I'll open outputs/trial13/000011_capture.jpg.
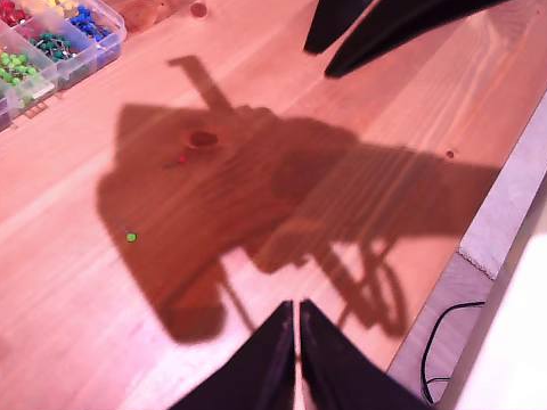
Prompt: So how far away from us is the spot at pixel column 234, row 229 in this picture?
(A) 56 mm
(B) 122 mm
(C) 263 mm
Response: (C) 263 mm

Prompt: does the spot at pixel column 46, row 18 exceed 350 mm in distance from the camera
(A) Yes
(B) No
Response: (B) No

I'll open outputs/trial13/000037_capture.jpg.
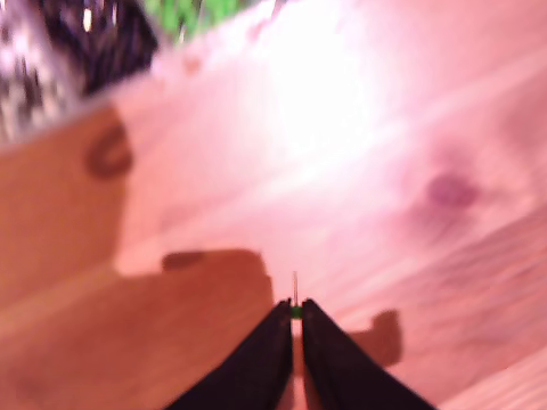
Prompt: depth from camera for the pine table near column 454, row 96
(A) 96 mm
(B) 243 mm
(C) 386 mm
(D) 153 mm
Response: (D) 153 mm

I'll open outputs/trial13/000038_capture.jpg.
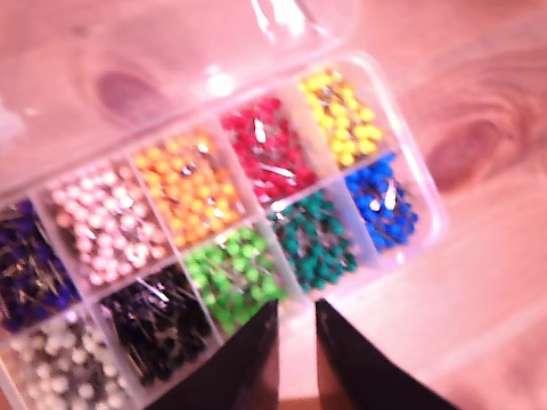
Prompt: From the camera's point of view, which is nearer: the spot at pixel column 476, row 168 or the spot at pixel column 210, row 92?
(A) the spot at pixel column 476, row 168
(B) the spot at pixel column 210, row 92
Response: (B) the spot at pixel column 210, row 92

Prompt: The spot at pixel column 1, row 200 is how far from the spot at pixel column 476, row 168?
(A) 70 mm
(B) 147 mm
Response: (B) 147 mm

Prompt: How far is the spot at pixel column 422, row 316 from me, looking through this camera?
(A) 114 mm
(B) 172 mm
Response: (B) 172 mm

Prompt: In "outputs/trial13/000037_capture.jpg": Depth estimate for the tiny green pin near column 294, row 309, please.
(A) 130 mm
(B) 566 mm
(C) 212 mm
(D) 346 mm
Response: (A) 130 mm

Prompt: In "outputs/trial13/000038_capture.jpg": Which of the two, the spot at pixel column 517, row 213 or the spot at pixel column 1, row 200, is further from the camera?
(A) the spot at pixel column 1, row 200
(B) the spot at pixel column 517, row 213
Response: (B) the spot at pixel column 517, row 213

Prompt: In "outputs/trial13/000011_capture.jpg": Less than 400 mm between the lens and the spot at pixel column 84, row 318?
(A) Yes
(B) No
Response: (A) Yes

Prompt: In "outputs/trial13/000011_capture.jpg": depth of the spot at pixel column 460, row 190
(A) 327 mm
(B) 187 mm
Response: (A) 327 mm

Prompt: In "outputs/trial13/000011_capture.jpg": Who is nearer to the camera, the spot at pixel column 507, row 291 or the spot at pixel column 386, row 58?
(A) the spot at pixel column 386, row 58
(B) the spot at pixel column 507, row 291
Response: (B) the spot at pixel column 507, row 291

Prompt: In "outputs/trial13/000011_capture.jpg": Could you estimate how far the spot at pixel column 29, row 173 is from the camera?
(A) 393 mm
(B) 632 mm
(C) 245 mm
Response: (C) 245 mm

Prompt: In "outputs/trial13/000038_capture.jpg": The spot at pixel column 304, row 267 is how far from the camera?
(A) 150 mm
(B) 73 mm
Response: (A) 150 mm

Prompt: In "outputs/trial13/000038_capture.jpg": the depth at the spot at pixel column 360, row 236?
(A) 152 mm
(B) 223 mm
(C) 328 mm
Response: (A) 152 mm

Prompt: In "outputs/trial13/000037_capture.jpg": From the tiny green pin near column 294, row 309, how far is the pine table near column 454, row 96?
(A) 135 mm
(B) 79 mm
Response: (B) 79 mm

